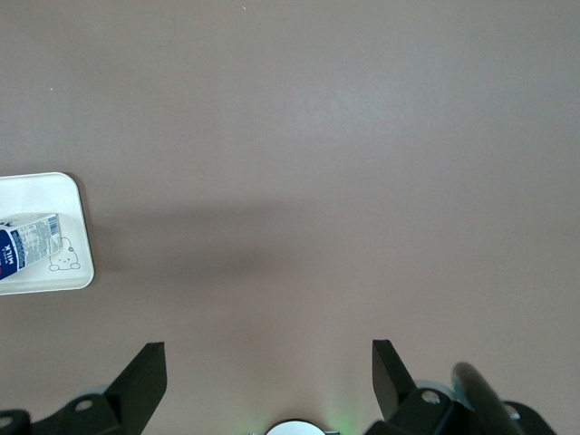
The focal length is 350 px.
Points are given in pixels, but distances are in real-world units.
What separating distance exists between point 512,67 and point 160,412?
93.1cm

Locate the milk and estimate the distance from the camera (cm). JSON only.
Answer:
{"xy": [27, 244], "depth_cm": 56.1}

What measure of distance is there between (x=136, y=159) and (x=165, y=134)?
7.0cm

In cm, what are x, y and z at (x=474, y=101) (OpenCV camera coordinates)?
(31.2, -20.0, 59.6)

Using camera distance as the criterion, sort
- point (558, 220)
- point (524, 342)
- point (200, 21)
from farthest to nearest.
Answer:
point (524, 342) → point (558, 220) → point (200, 21)

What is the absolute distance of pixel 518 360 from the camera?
2.260 feet

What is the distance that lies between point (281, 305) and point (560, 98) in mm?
612

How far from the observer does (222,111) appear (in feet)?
1.98

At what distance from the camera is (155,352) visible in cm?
13.9

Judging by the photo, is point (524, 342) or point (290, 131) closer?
point (290, 131)

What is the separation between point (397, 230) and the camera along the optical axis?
2.104 feet

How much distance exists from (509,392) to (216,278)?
63.3 cm

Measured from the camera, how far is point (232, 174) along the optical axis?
2.051 ft

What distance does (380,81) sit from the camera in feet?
1.94

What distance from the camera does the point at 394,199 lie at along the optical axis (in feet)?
2.07

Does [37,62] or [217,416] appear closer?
[37,62]

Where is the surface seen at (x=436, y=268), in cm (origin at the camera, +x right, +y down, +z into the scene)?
(27.0, 9.3, 65.4)

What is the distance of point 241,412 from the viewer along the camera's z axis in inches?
28.35
